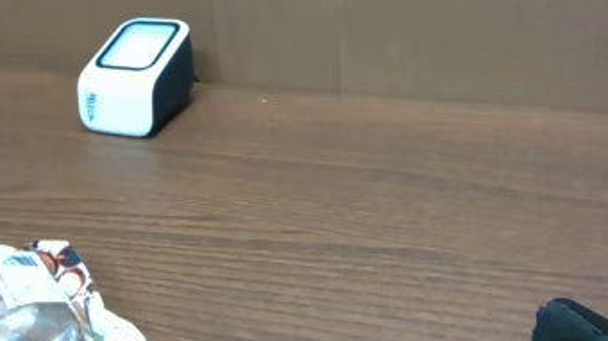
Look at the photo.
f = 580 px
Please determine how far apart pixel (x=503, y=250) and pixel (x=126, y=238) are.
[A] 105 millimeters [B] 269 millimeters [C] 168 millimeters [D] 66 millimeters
B
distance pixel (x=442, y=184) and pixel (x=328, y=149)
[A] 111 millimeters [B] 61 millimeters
A
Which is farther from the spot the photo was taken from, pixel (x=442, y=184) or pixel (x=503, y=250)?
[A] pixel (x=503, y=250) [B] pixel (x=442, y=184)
B
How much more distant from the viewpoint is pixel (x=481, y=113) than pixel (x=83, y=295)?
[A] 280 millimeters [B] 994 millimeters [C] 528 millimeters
A
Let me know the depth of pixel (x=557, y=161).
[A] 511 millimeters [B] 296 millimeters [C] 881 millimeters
A
